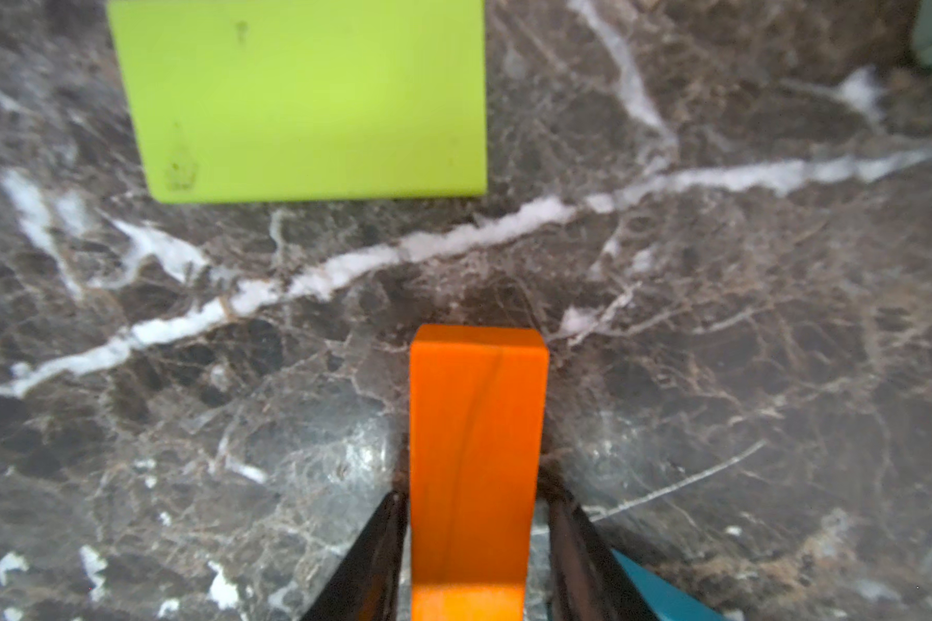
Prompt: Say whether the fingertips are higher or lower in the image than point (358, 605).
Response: higher

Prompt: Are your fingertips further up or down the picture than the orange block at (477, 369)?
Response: down

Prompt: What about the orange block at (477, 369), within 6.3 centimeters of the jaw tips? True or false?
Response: true

